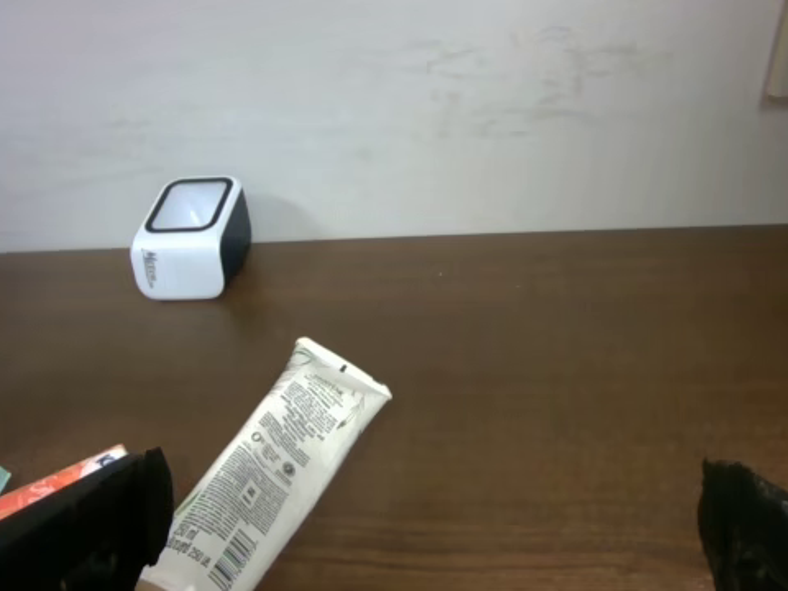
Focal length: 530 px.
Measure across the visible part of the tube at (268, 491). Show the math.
Real size ≈ 5.6 cm
Endpoints: (219, 456), (304, 517)
Size in pixels = √((304 - 219)² + (517 - 456)²) = 105 px
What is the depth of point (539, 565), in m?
0.26
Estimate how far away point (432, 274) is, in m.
0.55
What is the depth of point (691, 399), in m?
0.36
